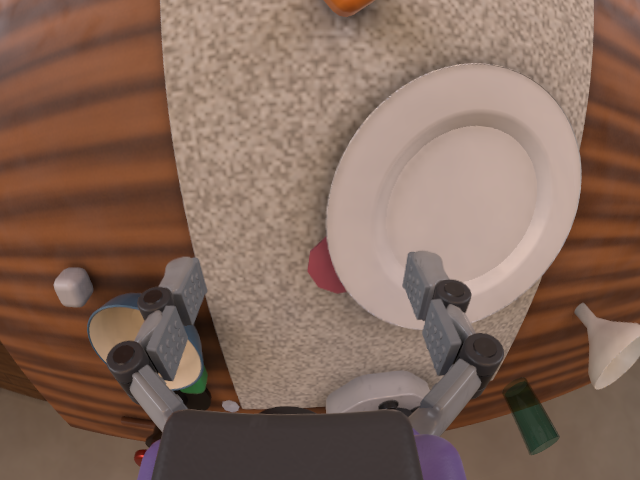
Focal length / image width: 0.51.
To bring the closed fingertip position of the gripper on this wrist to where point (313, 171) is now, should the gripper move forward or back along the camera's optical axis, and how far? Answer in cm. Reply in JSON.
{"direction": "forward", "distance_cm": 12.0}

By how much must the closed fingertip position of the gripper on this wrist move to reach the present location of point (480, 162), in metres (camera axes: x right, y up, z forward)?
(0.142, 0.078, 0.118)

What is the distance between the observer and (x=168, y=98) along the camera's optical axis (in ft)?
0.690

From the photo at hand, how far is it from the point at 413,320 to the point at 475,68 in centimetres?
23.8

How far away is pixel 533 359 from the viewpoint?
42.9cm

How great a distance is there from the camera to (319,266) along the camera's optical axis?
11.40 inches

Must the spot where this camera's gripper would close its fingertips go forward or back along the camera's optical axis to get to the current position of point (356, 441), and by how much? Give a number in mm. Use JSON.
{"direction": "back", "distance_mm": 98}

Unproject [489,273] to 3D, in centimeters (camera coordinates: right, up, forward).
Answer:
(17.6, -3.5, 30.6)

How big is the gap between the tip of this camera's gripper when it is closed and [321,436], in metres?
0.098

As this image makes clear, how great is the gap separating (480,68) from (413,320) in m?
0.239

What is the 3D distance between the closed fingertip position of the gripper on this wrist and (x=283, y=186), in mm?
137

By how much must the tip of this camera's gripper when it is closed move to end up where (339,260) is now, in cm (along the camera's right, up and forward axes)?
(2.3, -0.5, 14.1)

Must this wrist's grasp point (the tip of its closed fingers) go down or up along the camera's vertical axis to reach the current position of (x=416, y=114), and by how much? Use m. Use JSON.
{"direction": "up", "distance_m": 0.102}

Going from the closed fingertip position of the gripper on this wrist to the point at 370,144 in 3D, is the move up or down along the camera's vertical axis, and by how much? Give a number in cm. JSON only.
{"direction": "up", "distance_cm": 8.1}

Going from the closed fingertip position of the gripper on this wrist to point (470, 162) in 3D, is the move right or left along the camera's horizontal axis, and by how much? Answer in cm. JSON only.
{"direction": "right", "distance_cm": 13.2}

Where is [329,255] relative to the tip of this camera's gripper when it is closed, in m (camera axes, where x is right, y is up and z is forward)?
(0.015, -0.001, 0.155)

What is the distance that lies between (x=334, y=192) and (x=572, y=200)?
0.243m

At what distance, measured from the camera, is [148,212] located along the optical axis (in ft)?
0.862

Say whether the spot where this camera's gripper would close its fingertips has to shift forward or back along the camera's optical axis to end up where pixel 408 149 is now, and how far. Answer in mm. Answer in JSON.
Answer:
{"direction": "forward", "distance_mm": 103}

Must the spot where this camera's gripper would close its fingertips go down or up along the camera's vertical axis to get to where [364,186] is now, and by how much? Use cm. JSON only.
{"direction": "up", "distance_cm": 5.3}
